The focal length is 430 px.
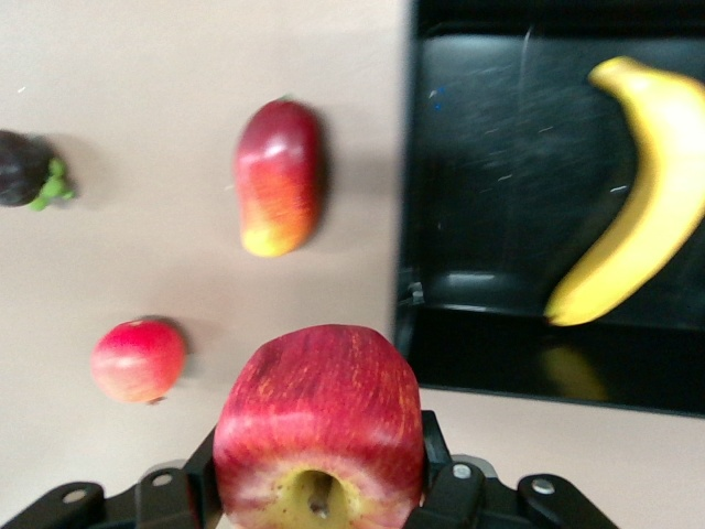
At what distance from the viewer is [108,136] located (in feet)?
1.181

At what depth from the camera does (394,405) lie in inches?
4.88

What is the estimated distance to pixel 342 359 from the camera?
0.429 ft

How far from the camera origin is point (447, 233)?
0.347 metres

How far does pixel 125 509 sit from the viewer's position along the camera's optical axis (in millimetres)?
106

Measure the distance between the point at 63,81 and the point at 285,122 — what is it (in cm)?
20.8

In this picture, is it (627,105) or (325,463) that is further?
(627,105)

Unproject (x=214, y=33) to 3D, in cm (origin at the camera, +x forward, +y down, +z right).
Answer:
(31.4, -17.5, -10.5)

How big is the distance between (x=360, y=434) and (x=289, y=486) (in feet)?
0.088

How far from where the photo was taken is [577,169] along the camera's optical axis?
1.025 ft

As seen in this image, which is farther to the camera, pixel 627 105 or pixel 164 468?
pixel 627 105

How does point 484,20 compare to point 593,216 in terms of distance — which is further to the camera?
point 593,216

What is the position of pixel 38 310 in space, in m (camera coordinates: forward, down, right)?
(0.454, 0.044, -0.341)

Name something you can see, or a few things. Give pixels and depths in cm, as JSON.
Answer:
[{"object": "pomegranate", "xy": [138, 359], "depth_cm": 38.1}, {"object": "apple", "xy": [317, 423], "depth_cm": 11.4}]

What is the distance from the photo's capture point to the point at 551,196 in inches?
12.73

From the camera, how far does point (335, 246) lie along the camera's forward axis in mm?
368

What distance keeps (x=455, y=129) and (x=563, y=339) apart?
18.5cm

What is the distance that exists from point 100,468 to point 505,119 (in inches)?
24.47
